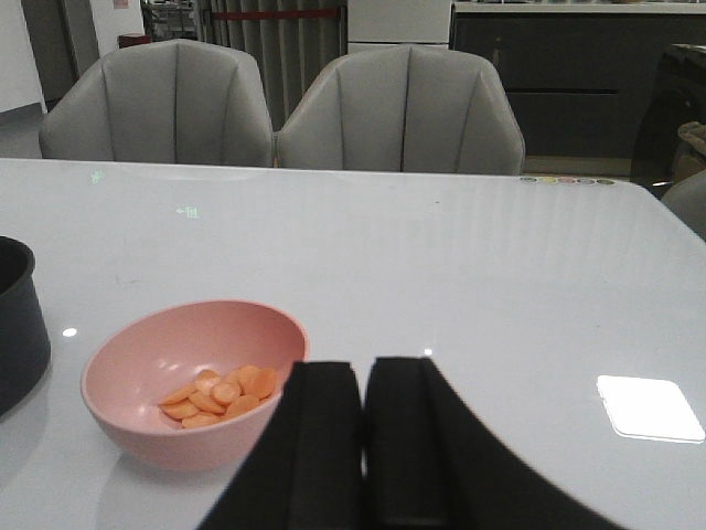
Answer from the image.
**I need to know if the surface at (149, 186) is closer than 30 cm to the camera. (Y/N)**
N

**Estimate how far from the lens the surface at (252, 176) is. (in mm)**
Close to 868 mm.

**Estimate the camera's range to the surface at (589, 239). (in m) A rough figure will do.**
I'd say 0.64 m.

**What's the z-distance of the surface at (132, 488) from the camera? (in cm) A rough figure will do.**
Its depth is about 32 cm.

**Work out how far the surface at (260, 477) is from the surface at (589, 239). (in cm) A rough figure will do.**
64 cm or so.

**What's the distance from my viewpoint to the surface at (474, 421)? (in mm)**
The camera is 90 mm from the surface at (474, 421).

